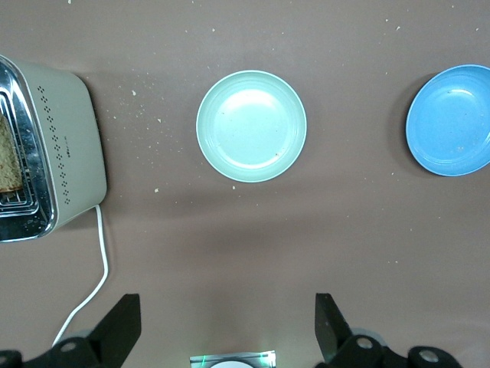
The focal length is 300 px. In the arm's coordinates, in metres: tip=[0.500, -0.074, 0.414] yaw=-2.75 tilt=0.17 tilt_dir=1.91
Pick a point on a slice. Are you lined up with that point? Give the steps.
Slice: at (11, 175)
Going straight down, the gripper lands at: (243, 163)
Gap right in the picture ~ -0.304 m
Gap up in the picture ~ 0.023 m (measured parallel to the ground, though from here the point appears below the landing spot)
Picture right, in the arm's axes = (cos(yaw), sin(yaw)) = (cos(-2.75), sin(-2.75)) = (-0.924, -0.382)
Picture up, in the arm's axes = (-sin(yaw), cos(yaw)) = (0.382, -0.924)
Move = gap right * picture right + gap up * picture up = -0.304 * (-0.924, -0.382) + 0.023 * (0.382, -0.924) = (0.290, 0.095) m
Goal = tip + move = (0.500, -0.074) + (0.290, 0.095) = (0.790, 0.021) m
Distance to move = sqrt(0.290**2 + 0.095**2) = 0.305 m
Lined up (within 0.02 m)? 0.305 >= 0.02, so no
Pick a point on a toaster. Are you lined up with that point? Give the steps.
Toaster: at (47, 107)
Going straight down, the gripper lands at: (243, 163)
Gap right in the picture ~ -0.262 m
Gap up in the picture ~ 0.109 m
Picture right, in the arm's axes = (cos(yaw), sin(yaw)) = (cos(-2.75), sin(-2.75)) = (-0.924, -0.382)
Picture up, in the arm's axes = (-sin(yaw), cos(yaw)) = (0.382, -0.924)
Move = gap right * picture right + gap up * picture up = -0.262 * (-0.924, -0.382) + 0.109 * (0.382, -0.924) = (0.284, -0.001) m
Goal = tip + move = (0.500, -0.074) + (0.284, -0.001) = (0.784, -0.075) m
Distance to move = sqrt(0.284**2 + (-0.001)**2) = 0.284 m
Lined up (within 0.02 m)? 0.284 >= 0.02, so no
